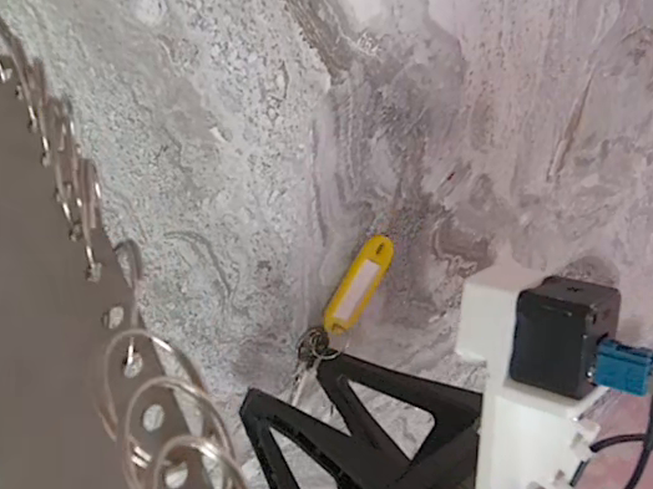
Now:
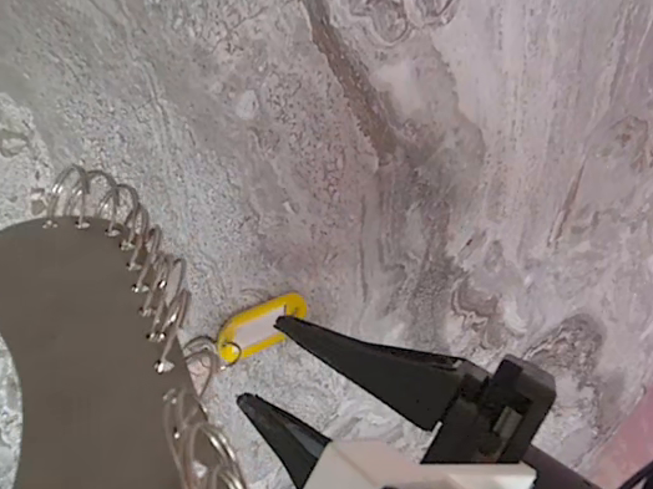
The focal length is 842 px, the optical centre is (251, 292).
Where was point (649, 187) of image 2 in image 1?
out of view
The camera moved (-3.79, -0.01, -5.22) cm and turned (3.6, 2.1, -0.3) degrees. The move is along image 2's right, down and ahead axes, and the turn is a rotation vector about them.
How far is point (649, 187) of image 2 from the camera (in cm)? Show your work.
Same point in image 1: out of view, so can't triangulate
Depth by eye ≈ 54.9 cm
